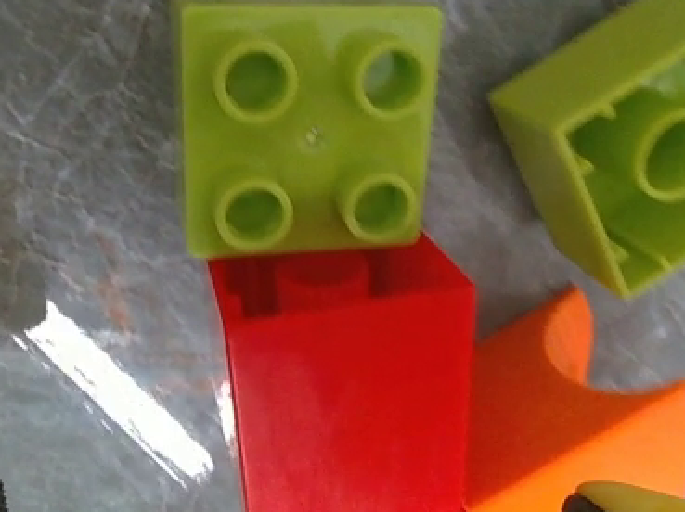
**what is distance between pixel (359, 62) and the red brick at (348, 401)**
Approx. 42 mm.

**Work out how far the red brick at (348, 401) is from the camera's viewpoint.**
Approx. 93 mm.

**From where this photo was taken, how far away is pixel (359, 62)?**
Approx. 84 mm.

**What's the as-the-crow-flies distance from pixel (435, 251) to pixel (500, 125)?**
Approx. 29 mm.

